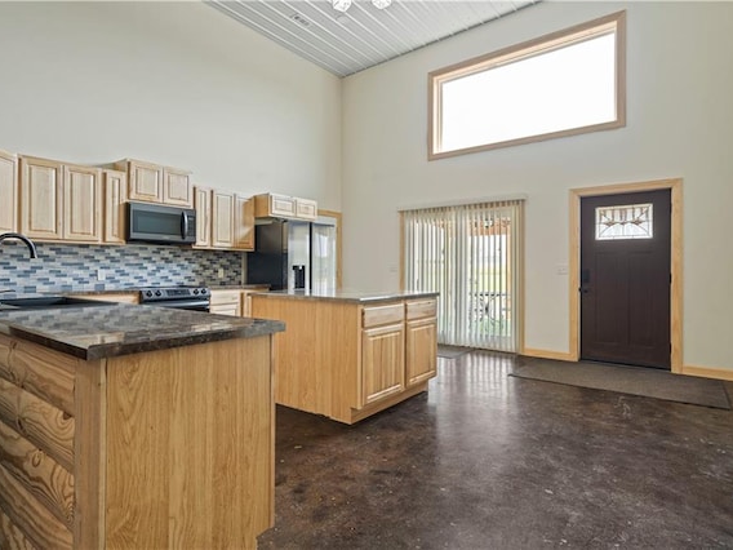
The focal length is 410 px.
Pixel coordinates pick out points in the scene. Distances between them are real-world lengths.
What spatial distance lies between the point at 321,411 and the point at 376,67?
578cm

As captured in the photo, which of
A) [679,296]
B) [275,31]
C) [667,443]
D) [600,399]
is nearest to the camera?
[667,443]

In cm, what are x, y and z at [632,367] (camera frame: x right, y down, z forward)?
(294, 102, 461)

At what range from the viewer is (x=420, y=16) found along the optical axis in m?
5.35

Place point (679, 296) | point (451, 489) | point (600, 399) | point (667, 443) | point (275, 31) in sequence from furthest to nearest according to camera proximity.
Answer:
1. point (275, 31)
2. point (679, 296)
3. point (600, 399)
4. point (667, 443)
5. point (451, 489)

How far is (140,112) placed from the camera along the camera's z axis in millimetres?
4410

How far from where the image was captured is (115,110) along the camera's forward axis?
13.8ft

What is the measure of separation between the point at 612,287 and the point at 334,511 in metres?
4.29

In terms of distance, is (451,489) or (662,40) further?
(662,40)

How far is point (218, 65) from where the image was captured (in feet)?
17.1

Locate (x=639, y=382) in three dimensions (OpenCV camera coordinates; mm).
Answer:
(2585, 1022, 3959)

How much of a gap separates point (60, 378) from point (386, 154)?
608 centimetres

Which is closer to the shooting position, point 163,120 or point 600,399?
point 600,399

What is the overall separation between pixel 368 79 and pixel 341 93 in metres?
0.60

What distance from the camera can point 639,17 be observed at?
14.9 feet

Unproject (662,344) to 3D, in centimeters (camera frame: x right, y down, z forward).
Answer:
(319, 74, 451)

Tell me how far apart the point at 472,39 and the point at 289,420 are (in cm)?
549

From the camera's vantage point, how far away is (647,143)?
4.51 meters

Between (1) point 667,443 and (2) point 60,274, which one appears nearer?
(1) point 667,443

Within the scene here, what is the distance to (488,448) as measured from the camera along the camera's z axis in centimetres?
249

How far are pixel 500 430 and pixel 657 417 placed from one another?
1233 millimetres

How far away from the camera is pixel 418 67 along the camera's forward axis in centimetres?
625

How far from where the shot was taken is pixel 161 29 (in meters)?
4.60
